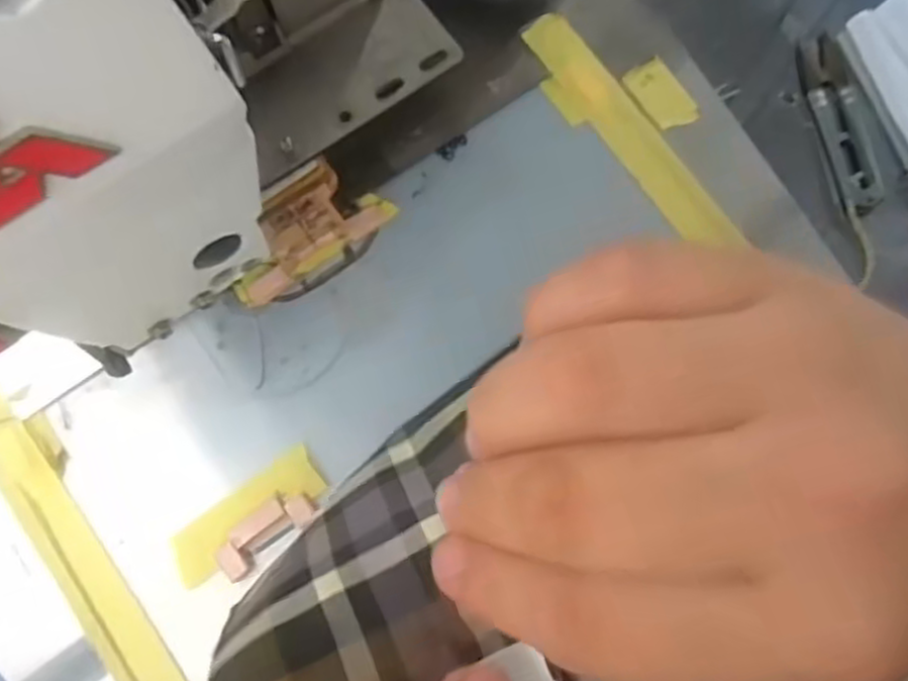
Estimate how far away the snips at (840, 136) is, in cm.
38.3
